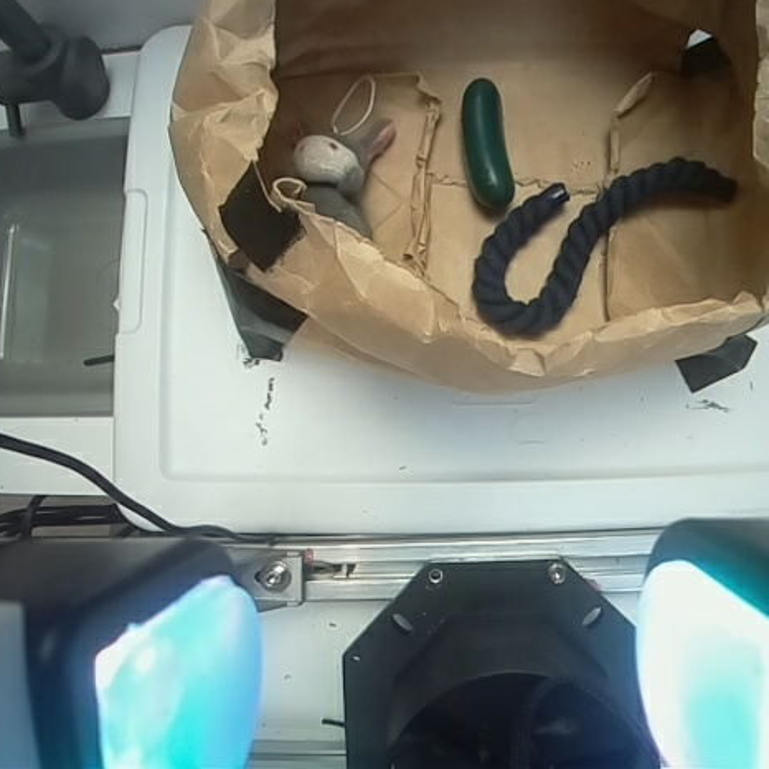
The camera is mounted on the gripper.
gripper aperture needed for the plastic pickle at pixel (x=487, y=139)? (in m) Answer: around 0.021 metres
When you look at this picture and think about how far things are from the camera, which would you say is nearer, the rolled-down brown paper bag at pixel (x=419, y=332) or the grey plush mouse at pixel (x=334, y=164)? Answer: the rolled-down brown paper bag
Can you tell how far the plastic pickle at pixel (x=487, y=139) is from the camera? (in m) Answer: around 0.279 metres
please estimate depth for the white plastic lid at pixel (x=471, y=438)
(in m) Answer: around 0.284 metres
